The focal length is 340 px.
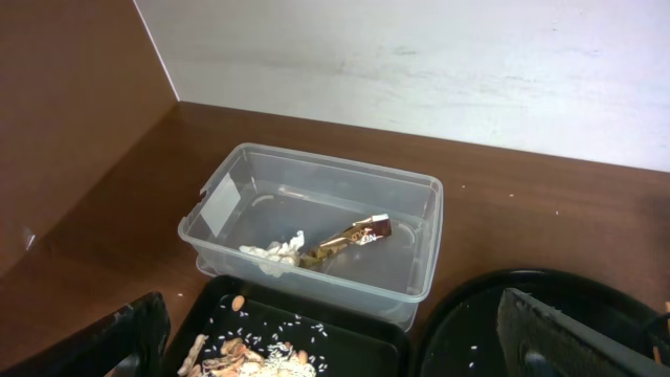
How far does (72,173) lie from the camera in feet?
1.939

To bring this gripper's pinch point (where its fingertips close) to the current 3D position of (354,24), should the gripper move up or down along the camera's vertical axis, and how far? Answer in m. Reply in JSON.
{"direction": "up", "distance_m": 0.308}

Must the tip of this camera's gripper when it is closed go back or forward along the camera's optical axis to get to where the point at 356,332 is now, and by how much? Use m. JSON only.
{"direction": "forward", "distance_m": 0.334}

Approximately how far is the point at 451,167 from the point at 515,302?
568 millimetres

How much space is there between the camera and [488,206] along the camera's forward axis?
0.561m

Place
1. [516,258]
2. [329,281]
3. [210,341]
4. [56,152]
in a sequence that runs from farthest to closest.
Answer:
[56,152], [516,258], [210,341], [329,281]

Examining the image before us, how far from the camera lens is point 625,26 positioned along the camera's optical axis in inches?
18.20

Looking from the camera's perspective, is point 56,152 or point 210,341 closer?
point 210,341

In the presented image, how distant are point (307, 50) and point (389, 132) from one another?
22.6 cm

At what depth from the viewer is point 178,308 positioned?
1.534 feet

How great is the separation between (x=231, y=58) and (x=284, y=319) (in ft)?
1.687

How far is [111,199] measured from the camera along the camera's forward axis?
60.9cm

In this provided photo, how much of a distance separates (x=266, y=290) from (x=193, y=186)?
0.913 feet

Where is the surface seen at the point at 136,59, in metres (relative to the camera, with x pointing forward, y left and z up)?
(0.679, 0.401, 0.262)

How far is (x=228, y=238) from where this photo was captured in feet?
1.747

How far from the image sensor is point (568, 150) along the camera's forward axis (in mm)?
618

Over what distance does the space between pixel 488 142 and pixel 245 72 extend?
0.505m

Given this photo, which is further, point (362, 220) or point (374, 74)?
point (374, 74)

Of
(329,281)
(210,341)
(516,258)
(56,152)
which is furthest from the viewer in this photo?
(56,152)

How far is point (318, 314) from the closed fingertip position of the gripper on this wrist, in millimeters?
367

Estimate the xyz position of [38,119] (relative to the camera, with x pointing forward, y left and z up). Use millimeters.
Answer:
(527, 466, 109)

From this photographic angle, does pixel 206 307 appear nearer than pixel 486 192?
Yes

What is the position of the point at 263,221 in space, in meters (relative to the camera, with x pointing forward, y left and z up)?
(0.553, 0.118, -0.052)

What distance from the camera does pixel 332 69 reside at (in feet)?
2.088

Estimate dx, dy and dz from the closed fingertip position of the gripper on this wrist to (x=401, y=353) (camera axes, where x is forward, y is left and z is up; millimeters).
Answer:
(312, -80, -164)

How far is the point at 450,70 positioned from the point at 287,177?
329 millimetres

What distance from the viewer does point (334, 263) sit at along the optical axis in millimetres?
499
